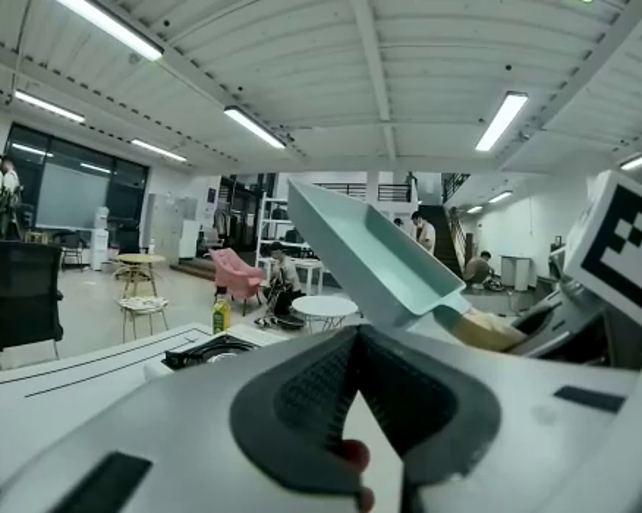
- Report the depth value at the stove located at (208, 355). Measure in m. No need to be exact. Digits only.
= 0.52
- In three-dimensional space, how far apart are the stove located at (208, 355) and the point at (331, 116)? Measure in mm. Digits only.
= 3138
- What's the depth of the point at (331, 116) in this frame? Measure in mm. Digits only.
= 2715
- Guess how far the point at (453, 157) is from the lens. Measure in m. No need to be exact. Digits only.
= 3.43
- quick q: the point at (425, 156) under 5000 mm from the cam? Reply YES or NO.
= YES
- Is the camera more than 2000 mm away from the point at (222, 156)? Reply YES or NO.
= YES
